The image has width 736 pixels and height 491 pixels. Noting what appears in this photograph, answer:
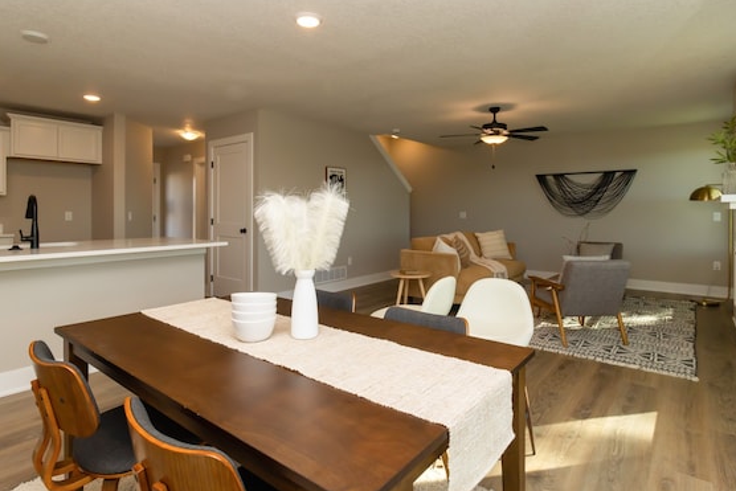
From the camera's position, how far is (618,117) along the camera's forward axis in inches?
216

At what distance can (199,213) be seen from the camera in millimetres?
7821

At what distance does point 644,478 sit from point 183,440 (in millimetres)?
1941

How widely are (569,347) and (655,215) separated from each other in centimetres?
389

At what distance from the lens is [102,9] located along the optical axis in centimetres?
245

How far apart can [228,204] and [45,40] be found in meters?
2.75

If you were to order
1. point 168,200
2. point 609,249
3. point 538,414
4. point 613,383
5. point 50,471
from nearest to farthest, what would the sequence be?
1. point 50,471
2. point 538,414
3. point 613,383
4. point 609,249
5. point 168,200

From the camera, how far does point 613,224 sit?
21.5 feet

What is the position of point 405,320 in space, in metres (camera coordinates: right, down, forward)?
(0.16, 0.33, 1.84)

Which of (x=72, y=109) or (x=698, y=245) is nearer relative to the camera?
(x=72, y=109)

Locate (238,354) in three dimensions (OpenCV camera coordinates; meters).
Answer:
(-0.43, 0.36, 1.38)

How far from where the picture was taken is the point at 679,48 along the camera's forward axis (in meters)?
3.18

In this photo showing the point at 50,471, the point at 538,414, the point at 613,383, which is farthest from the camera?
the point at 613,383

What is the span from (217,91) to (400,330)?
361cm

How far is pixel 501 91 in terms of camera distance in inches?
169

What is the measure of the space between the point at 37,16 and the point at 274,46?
1475 mm

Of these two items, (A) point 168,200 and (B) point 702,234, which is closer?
(B) point 702,234

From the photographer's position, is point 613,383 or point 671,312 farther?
point 671,312

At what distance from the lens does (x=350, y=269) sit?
21.2 feet

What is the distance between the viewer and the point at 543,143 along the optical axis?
279 inches

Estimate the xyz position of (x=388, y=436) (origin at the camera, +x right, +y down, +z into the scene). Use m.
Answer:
(0.04, 0.40, 0.89)

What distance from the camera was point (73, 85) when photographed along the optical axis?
12.8 ft

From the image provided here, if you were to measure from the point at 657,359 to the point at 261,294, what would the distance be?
3.29m
